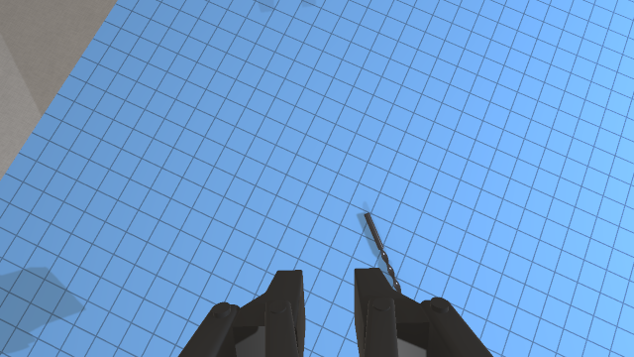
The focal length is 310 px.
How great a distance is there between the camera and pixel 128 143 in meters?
0.198

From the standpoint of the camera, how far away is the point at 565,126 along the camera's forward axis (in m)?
0.206

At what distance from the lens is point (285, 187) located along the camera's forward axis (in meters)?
0.196

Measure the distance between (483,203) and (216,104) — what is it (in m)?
0.185

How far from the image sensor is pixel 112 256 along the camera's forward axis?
186mm

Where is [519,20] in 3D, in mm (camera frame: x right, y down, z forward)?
(144, -113, 219)

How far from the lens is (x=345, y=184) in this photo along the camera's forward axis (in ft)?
0.645

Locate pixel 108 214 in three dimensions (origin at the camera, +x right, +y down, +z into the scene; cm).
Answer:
(-12.9, 2.2, 19.0)

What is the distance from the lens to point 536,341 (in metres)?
0.183

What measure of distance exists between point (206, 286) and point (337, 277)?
7.9 cm

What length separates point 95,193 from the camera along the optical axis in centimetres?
19.2

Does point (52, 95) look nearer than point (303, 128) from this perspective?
No

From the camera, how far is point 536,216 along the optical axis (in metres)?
0.196

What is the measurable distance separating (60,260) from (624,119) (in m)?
0.374

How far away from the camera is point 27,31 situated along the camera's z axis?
1.030 meters

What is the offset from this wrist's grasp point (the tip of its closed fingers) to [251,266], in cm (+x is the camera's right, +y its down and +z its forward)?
(-4.4, 1.2, 8.1)

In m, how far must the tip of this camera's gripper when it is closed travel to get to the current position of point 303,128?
0.122

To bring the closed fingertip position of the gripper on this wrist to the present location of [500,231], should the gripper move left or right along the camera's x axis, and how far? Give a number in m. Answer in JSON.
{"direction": "right", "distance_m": 0.112}

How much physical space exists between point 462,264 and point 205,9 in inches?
9.50

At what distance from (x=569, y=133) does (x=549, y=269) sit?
0.299 feet

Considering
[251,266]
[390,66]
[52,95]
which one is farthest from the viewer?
[52,95]

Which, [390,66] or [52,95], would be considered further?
[52,95]

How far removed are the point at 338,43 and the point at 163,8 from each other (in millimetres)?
124

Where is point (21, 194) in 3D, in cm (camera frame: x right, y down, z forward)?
(-18.4, 1.0, 19.1)

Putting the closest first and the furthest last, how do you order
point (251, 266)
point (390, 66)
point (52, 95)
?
point (251, 266)
point (390, 66)
point (52, 95)
